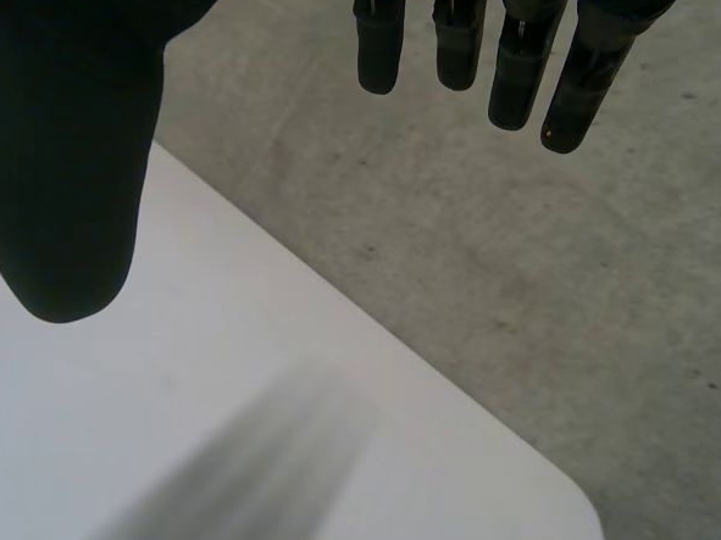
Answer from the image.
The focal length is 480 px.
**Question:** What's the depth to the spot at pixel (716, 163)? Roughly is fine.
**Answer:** 52 cm

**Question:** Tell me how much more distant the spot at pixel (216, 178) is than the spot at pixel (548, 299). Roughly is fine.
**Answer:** 11 cm

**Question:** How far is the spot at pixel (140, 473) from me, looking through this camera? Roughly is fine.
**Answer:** 31 cm

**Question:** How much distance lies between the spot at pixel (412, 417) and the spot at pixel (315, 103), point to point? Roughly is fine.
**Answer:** 43 cm

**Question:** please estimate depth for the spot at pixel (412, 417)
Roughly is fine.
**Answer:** 56 cm

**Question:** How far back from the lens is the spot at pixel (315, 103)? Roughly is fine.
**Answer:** 65 cm

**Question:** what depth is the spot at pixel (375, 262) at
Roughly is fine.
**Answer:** 67 cm

